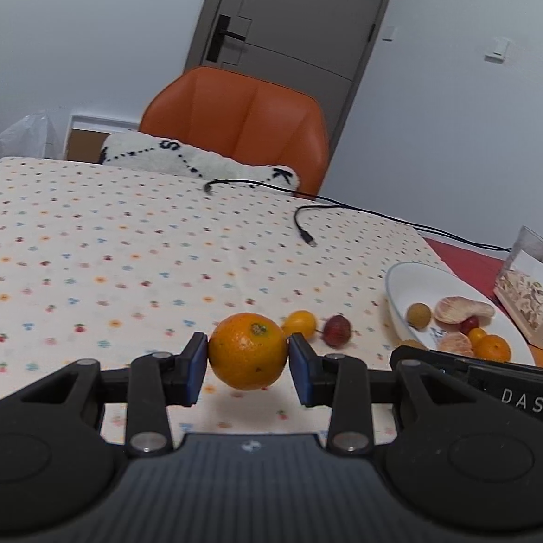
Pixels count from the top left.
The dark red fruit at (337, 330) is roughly 1.0 inches across.
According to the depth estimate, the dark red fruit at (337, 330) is 10.5 inches from the camera.
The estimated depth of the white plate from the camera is 14.3 inches.
